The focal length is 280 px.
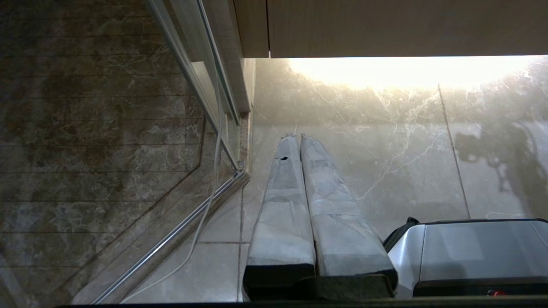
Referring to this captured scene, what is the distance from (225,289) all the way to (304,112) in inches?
20.87

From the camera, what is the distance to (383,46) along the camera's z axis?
594 millimetres

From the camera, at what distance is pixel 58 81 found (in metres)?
0.861

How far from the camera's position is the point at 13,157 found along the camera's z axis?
771mm

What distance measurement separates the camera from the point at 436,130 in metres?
0.781

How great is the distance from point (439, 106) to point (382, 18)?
1.367 ft

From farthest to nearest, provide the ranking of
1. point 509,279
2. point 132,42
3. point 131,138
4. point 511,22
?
point 132,42, point 131,138, point 511,22, point 509,279

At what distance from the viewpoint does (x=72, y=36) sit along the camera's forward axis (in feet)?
3.018

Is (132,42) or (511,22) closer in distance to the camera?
(511,22)

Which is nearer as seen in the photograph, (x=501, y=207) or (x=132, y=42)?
(x=501, y=207)

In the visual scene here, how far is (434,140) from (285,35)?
1.712ft

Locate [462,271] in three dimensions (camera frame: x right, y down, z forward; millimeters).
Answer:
(309, 178, 432)

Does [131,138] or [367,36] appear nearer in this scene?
[367,36]

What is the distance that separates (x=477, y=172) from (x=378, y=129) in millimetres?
284

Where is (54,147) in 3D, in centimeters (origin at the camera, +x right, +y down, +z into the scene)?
(-61.0, -3.6, 77.4)

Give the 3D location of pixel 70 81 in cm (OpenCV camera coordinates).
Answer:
(-62.8, -24.7, 85.9)

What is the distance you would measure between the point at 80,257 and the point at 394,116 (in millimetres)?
919

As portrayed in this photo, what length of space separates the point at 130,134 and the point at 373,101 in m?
0.724

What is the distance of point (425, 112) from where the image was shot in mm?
802

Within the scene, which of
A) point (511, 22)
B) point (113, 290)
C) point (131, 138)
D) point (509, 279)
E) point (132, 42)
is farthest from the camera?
point (132, 42)

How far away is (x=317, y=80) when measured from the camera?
2.817 feet

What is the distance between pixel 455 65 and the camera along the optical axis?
0.852 meters

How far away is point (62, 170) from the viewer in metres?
0.747
